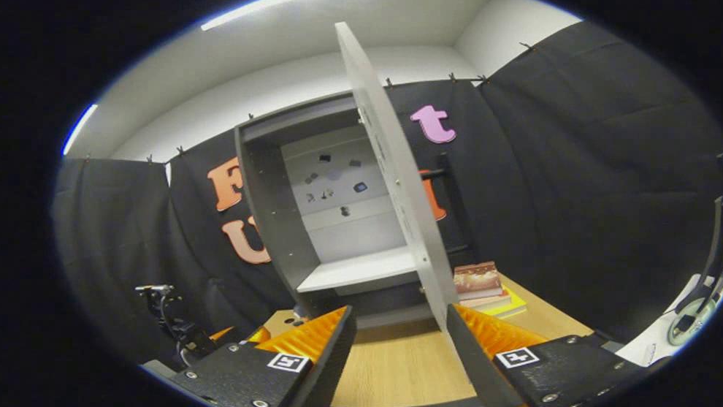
How much farther into the scene does the surface at (233,316) lie than the surface at (266,248)?
a: 16.4 centimetres b: 49.3 centimetres c: 9.4 centimetres d: 28.4 centimetres
-> b
Tell me the distance from the camera to the surface at (544,267).
a: 199.7 centimetres b: 104.2 centimetres c: 382.5 centimetres
-> b
how far away is the surface at (239,288) from the surface at (544,267)
a: 88.4 centimetres b: 188.5 centimetres c: 401.9 centimetres
-> b
Who's farther from the camera here, the surface at (541,207) or the surface at (399,71)?
a: the surface at (541,207) b: the surface at (399,71)
-> b
How far from the camera would you say the surface at (239,288) is?
a: 222.2 centimetres b: 119.1 centimetres
-> b
What's the z-distance of the surface at (210,273) from the camera?
a: 194.9 centimetres b: 115.0 centimetres
-> b
Give the 3D distance separating the surface at (541,207) and the surface at (266,248).
a: 47.1 centimetres b: 80.0 centimetres c: 135.9 centimetres d: 27.8 centimetres
-> c
